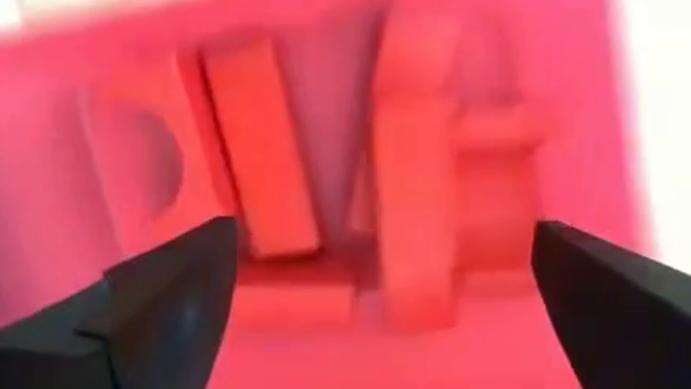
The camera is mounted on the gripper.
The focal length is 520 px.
- Give the distance from the end effector fingertips to the red bar block at (242,69). In centimetres, please.
- 8.6 cm.
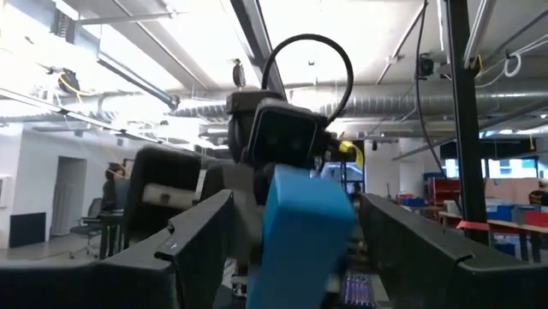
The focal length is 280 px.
- Give the distance from the end effector fingertips to the blue block at (311,219). In centimetres, please.
- 1.2 cm.
